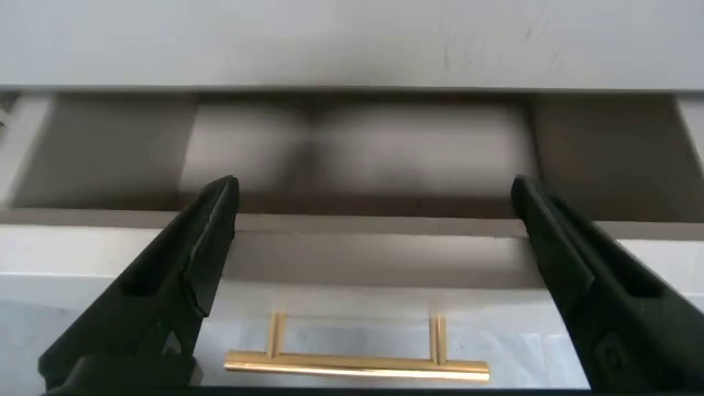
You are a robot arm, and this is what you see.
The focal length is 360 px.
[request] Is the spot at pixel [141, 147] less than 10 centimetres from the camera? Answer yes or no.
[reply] No.
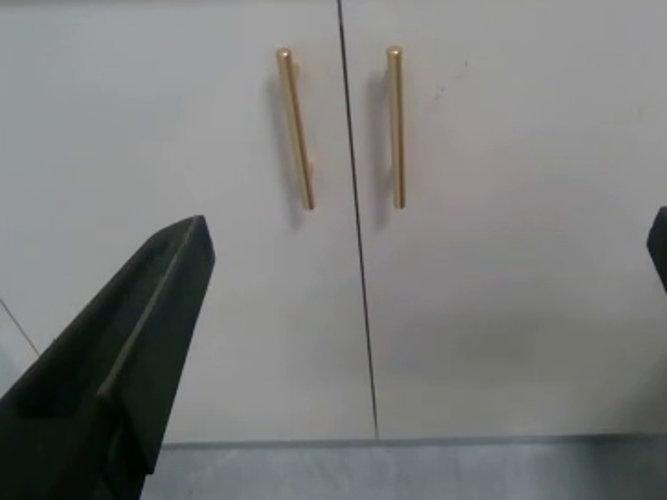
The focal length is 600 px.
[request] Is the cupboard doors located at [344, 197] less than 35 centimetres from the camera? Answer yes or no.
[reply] No.
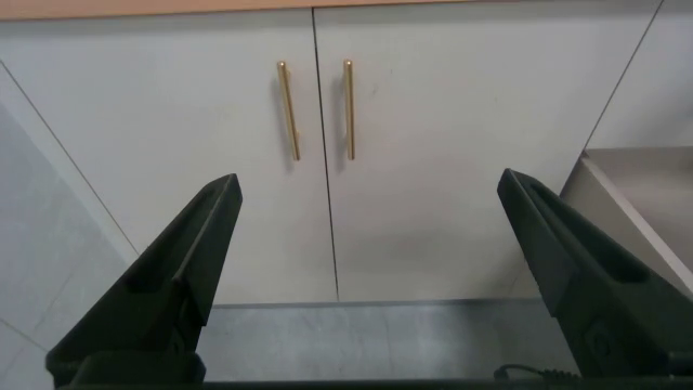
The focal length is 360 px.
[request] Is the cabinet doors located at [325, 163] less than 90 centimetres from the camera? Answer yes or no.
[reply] Yes.
